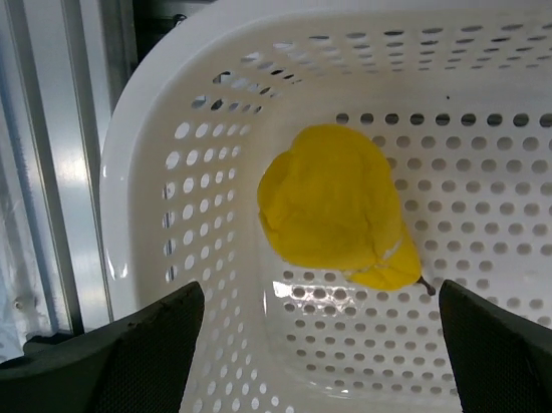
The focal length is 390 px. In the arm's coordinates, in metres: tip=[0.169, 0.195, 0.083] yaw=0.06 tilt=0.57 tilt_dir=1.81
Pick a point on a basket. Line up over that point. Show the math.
Basket: pixel (500, 109)
Where the gripper would land: (323, 276)
Error right in the image ≈ 0.077 m
Error up in the image ≈ 0.065 m
Image right, in the arm's axes = (cos(yaw), sin(yaw)) = (cos(0.06), sin(0.06)) = (0.998, 0.060)
Image up, in the arm's axes = (-sin(yaw), cos(yaw)) = (-0.060, 0.998)
Move = error right × image right + error up × image up = 0.077 × (0.998, 0.060) + 0.065 × (-0.060, 0.998) = (0.073, 0.069) m
New position = tip + move = (0.169, 0.195) + (0.073, 0.069) = (0.242, 0.264) m
Length of the move = √(0.073² + 0.069²) = 0.100 m
Lined up already (within 0.02 m)? 0.100 ≥ 0.02, so no
